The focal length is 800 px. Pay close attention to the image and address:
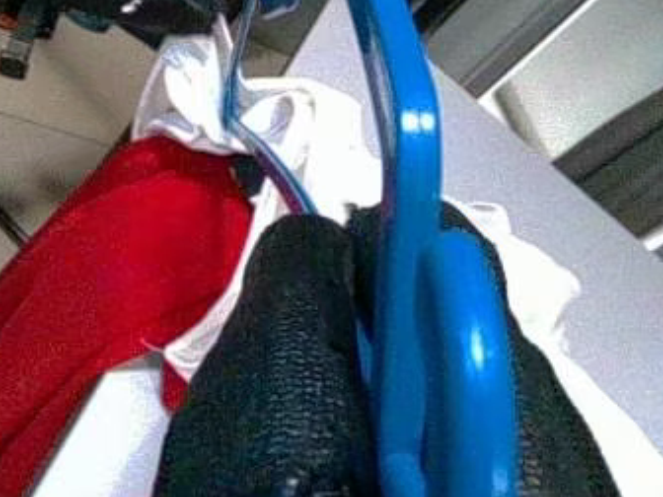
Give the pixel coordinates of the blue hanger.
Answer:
(415, 346)

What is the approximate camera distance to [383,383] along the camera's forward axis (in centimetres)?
6.6

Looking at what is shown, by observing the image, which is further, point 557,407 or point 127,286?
point 127,286

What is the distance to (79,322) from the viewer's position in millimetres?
397

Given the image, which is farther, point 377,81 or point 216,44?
point 216,44

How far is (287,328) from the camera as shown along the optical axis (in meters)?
0.07

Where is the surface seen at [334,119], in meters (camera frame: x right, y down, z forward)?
(0.001, -0.069, 0.418)

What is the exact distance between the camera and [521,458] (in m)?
0.06

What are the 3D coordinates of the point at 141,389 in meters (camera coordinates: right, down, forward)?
(-0.093, 0.068, 0.388)

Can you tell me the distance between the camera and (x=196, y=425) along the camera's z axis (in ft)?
0.21

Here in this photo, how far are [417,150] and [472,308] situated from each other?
14 mm

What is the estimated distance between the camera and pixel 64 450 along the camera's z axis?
1.148 ft

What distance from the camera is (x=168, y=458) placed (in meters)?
0.07

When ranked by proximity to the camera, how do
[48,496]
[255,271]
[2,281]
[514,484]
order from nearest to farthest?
[514,484] → [255,271] → [48,496] → [2,281]

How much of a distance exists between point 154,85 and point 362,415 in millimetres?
366

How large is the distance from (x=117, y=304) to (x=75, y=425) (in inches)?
2.43

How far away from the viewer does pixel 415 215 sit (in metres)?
0.06

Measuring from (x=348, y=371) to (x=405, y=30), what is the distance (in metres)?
0.03
